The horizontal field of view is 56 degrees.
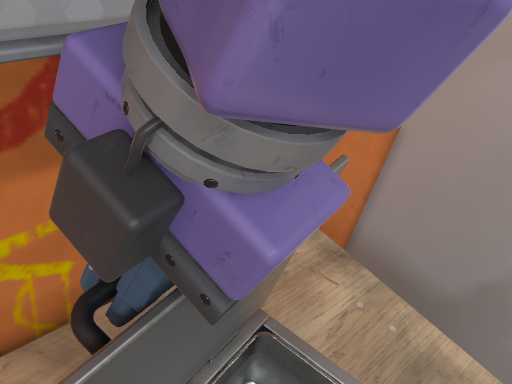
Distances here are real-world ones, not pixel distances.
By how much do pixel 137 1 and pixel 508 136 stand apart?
800 mm

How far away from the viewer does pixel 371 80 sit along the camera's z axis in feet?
0.34

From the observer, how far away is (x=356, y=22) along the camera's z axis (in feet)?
0.29

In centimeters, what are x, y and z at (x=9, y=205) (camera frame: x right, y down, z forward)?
(-21.5, 1.2, 41.9)

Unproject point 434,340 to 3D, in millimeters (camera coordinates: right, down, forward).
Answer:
(244, 203, 658)

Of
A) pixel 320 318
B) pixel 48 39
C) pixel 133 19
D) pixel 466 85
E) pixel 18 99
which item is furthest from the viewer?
pixel 466 85

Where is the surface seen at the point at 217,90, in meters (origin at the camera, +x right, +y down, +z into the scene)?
(-0.008, -0.020, 0.095)

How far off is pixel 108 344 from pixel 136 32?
0.11 m

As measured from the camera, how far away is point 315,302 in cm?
66.8

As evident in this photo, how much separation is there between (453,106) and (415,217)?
240 mm

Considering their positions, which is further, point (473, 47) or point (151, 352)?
point (151, 352)

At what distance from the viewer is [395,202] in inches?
39.13

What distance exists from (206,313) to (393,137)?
833 millimetres

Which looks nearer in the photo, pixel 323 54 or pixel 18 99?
pixel 323 54

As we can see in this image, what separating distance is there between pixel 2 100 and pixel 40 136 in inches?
1.85

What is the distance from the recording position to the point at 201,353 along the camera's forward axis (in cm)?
32.2

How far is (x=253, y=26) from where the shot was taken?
0.276 feet

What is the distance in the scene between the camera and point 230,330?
0.36 meters

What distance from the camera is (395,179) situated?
976 millimetres

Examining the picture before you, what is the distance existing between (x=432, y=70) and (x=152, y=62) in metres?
0.06

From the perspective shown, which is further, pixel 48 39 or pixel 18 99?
pixel 18 99

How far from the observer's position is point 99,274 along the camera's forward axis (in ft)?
0.49

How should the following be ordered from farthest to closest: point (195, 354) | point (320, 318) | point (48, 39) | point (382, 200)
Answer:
point (382, 200) → point (320, 318) → point (195, 354) → point (48, 39)
